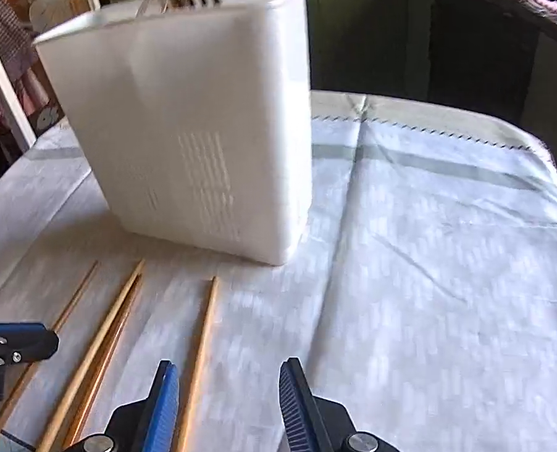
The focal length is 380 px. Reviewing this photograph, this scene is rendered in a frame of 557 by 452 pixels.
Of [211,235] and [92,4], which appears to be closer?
[211,235]

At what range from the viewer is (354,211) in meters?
0.271

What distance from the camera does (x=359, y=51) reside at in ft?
5.297

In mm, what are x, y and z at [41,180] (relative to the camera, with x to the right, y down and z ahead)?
(-246, -56, 344)

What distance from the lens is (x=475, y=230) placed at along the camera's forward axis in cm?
25.4

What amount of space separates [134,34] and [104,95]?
4.6 centimetres

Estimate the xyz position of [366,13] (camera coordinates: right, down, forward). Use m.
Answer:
(0.416, -0.950, 1.477)

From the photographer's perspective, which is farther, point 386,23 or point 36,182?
point 386,23

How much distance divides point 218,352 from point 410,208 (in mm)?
172

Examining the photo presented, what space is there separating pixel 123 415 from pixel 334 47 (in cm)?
177.7

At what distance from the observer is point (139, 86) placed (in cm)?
16.5

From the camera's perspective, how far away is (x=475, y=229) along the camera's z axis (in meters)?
0.255

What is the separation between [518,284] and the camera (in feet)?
0.714

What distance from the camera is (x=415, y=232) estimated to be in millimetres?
254

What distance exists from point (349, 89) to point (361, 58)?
0.177 m

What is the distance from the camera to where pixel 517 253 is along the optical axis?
0.237 m

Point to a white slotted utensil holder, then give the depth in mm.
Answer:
(189, 132), 180 mm

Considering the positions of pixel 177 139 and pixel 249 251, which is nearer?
pixel 177 139
